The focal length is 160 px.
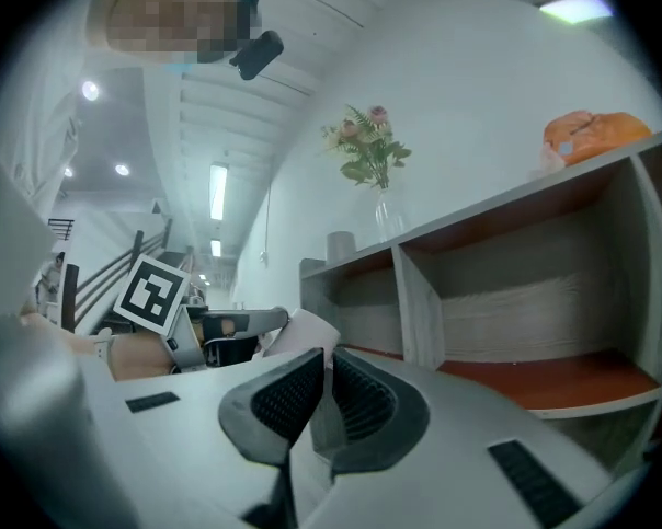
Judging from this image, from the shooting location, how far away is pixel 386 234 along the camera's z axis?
0.968 ft

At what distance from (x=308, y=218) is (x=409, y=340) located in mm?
717

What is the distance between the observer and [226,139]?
55.02 inches

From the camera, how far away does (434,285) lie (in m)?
0.27

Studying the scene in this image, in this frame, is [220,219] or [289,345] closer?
[289,345]

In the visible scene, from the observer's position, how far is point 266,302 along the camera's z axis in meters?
1.32

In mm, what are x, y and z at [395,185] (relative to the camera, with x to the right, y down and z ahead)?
(164, -203, 388)

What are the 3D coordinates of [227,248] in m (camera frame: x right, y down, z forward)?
(-2.718, -0.443, 3.930)

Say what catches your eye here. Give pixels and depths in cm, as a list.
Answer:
- cup [307, 332]: 19.5 cm

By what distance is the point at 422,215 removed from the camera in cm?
32.3

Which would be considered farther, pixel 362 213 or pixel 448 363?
pixel 362 213

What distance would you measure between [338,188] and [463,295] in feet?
1.78

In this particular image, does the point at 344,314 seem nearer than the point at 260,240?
Yes

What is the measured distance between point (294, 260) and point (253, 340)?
2.379 ft

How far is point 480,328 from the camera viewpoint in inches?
8.22

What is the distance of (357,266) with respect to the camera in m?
0.35

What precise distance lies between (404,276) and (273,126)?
6.502ft

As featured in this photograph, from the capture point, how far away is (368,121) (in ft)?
0.82
